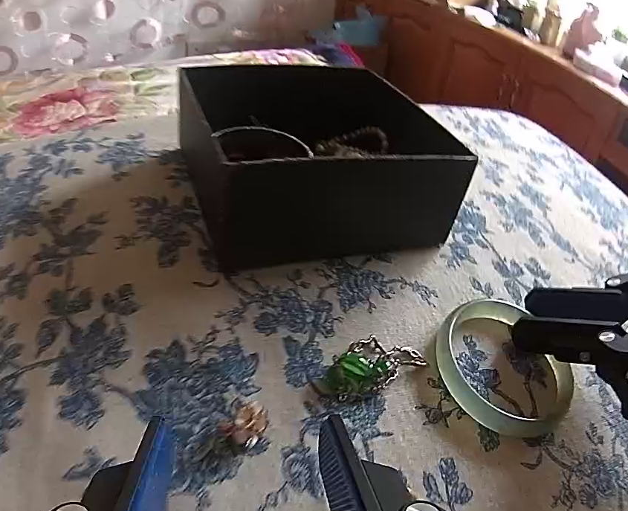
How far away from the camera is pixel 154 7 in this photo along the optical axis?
1723 mm

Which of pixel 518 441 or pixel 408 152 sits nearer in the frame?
pixel 518 441

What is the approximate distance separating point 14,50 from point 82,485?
204.9 cm

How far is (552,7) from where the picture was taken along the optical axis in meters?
1.50

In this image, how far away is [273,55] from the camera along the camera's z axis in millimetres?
1368

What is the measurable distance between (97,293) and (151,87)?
3.512 ft

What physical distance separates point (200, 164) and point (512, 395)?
183 mm

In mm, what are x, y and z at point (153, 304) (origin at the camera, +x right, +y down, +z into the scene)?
(-68, 20, 186)

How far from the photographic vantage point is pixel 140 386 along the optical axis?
0.15 meters

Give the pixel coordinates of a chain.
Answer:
[357, 367]

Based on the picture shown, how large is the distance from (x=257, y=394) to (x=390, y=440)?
52 millimetres

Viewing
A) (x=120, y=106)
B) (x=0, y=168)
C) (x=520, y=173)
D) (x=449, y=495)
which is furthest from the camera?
(x=120, y=106)

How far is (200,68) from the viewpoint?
25.5cm

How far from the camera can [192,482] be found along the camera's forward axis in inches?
5.15

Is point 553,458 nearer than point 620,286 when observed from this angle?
Yes

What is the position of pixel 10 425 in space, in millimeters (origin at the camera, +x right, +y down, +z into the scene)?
(-108, 59, 129)

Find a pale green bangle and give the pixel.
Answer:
(505, 367)

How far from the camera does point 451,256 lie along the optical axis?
0.25m

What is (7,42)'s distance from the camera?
1460 millimetres

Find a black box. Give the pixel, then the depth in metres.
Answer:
(323, 181), 0.190 metres
